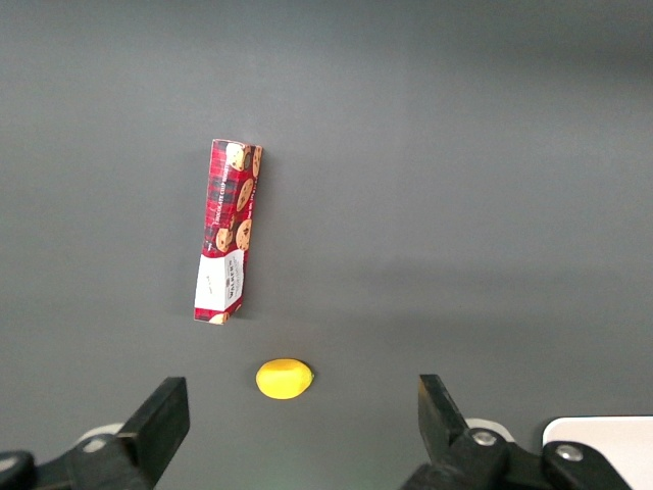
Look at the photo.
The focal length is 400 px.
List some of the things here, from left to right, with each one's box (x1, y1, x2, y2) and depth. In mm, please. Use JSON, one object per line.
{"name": "red cookie box", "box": [194, 139, 262, 324], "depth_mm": 462}
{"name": "yellow lemon", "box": [256, 358, 314, 399], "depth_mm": 562}

